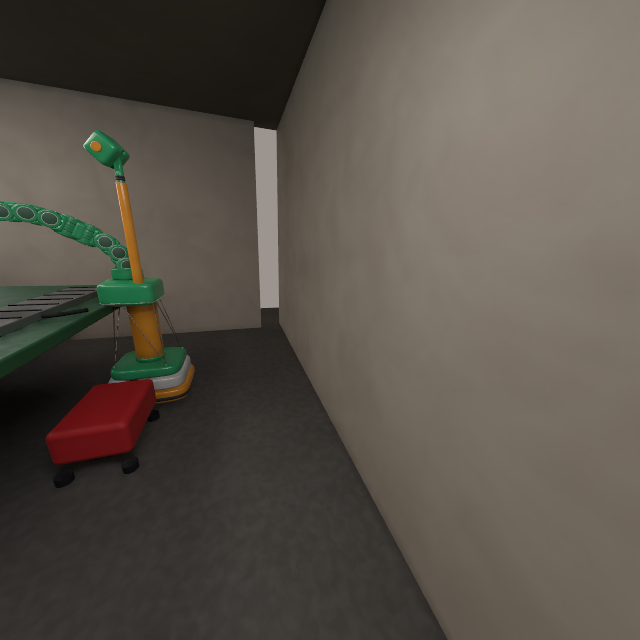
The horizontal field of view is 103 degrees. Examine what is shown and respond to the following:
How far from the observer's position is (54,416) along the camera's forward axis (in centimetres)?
165.5

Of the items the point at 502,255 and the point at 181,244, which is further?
the point at 181,244

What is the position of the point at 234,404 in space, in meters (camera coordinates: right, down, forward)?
(-0.618, 0.610, 1.837)

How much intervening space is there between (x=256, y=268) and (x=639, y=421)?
323.6cm

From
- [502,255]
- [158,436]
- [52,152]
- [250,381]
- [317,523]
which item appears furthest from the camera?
[52,152]

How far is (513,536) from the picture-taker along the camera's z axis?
1.832 feet

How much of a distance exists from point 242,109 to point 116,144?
1.714 metres

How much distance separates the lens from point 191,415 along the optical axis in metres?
1.708

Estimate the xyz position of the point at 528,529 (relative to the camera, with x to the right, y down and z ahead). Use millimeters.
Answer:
(432, 434, 527)

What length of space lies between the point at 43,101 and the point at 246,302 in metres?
2.516

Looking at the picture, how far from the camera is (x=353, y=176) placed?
3.887 feet

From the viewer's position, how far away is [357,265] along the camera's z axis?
120.0 cm

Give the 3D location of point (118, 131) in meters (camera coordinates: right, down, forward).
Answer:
(-1.960, -1.833, 2.473)

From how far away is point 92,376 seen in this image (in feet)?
7.004

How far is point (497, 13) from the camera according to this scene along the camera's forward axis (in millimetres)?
525

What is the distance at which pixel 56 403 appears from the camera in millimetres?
1781

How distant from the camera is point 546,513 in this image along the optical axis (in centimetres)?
49.3

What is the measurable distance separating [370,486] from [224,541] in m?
0.655

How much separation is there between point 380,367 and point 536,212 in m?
0.718

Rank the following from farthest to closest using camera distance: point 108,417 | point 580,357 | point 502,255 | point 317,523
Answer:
point 108,417
point 317,523
point 502,255
point 580,357

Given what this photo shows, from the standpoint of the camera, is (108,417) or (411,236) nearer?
(411,236)

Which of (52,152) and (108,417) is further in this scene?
(52,152)

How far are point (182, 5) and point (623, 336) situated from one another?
2.400 metres
